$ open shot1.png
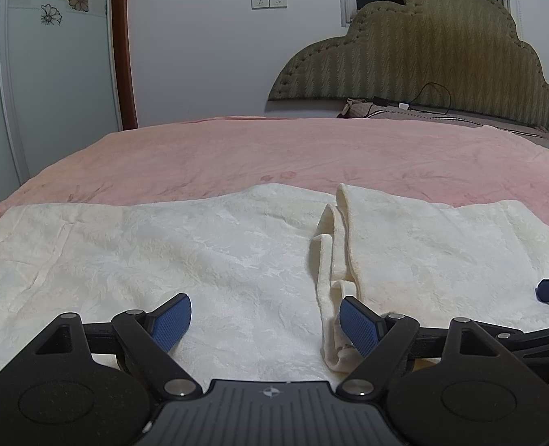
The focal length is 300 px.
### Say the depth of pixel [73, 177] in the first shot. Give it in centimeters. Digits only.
38.2

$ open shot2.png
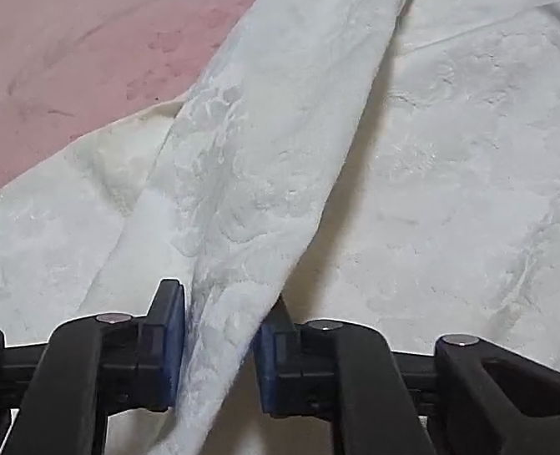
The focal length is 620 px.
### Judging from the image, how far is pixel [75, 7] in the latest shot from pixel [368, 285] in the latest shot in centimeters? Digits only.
25.6

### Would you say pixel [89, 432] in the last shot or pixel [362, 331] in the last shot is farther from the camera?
pixel [362, 331] in the last shot

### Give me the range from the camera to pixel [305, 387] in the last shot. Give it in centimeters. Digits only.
10.3

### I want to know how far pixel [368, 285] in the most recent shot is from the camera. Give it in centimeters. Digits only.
17.7

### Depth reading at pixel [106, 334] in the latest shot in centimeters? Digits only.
10.2

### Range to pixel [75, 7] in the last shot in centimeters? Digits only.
33.3

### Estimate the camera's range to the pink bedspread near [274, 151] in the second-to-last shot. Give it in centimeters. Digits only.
45.9

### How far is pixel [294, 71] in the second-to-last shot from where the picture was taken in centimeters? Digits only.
137.9

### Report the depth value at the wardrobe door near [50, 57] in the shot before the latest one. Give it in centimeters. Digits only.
79.3

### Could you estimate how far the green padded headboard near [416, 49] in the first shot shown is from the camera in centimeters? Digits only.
126.9

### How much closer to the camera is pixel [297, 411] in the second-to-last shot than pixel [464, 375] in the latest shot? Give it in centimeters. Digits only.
3.5

